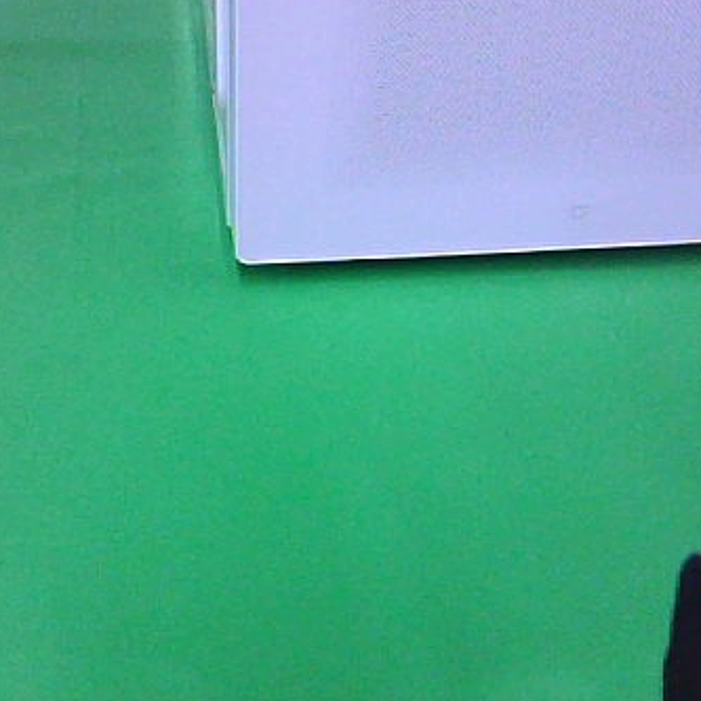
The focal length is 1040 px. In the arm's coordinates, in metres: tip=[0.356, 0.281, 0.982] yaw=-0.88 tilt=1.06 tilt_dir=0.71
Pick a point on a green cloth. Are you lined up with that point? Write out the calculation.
Green cloth: pixel (238, 577)
Spot straight below the gripper: below the image
Offset right in the image ≈ -0.007 m
Offset up in the image ≈ 0.158 m
Image right, in the arm's axes = (cos(yaw), sin(yaw)) = (cos(-0.88), sin(-0.88)) = (0.637, -0.771)
Image up, in the arm's axes = (-sin(yaw), cos(yaw)) = (0.771, 0.637)
Move = offset right * image right + offset up * image up = -0.007 * (0.637, -0.771) + 0.158 * (0.771, 0.637) = (0.117, 0.106) m
Target = tip + move = (0.356, 0.281) + (0.117, 0.106) = (0.473, 0.387) m
Length of the move = sqrt(0.117^2 + 0.106^2) = 0.158 m
Lined up (within 0.02 m)? 0.158 >= 0.02, so no
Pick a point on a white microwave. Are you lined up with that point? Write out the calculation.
White microwave: pixel (449, 78)
Spot straight below the gripper: below the image
Offset right in the image ≈ 0.088 m
Offset up in the image ≈ 0.350 m
Image right, in the arm's axes = (cos(yaw), sin(yaw)) = (cos(-0.88), sin(-0.88)) = (0.637, -0.771)
Image up, in the arm's axes = (-sin(yaw), cos(yaw)) = (0.771, 0.637)
Move = offset right * image right + offset up * image up = 0.088 * (0.637, -0.771) + 0.350 * (0.771, 0.637) = (0.326, 0.155) m
Target = tip + move = (0.356, 0.281) + (0.326, 0.155) = (0.682, 0.436) m
Length of the move = sqrt(0.326^2 + 0.155^2) = 0.361 m
Lined up (within 0.02 m)? 0.361 >= 0.02, so no
